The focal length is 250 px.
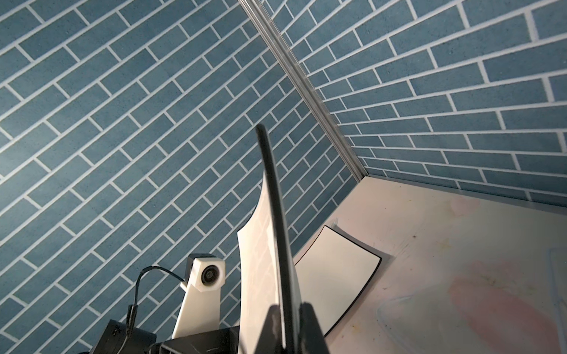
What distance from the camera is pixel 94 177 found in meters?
0.578

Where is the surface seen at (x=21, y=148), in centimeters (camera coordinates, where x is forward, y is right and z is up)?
(52.6, -53.4, 5.5)

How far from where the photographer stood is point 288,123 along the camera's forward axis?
747 millimetres

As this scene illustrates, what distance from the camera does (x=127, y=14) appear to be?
572 mm

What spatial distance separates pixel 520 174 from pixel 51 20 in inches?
36.82

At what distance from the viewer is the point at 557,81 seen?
11.89 inches

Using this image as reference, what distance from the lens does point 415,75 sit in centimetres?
44.9

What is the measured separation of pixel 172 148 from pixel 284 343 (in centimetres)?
63.6

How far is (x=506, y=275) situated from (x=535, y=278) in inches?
1.26

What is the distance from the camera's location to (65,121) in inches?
21.60

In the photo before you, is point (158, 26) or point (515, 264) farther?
point (158, 26)

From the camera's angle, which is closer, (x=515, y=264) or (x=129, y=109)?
(x=515, y=264)

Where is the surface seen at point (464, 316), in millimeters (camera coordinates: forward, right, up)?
(374, 269, -193)

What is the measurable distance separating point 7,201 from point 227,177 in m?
0.445

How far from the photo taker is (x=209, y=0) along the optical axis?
633 millimetres

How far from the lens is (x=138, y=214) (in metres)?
0.621

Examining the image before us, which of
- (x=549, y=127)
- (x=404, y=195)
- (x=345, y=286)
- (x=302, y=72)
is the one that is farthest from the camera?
(x=302, y=72)

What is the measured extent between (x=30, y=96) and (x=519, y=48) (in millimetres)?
839

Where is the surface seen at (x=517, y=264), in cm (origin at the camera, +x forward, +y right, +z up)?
(37.5, 35.3, -12.3)

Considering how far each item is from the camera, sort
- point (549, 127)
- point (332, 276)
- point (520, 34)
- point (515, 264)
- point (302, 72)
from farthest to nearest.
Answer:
1. point (302, 72)
2. point (332, 276)
3. point (515, 264)
4. point (549, 127)
5. point (520, 34)

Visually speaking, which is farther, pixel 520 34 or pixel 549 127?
pixel 549 127

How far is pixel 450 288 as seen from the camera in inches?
16.24

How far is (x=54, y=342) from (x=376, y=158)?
0.896 m
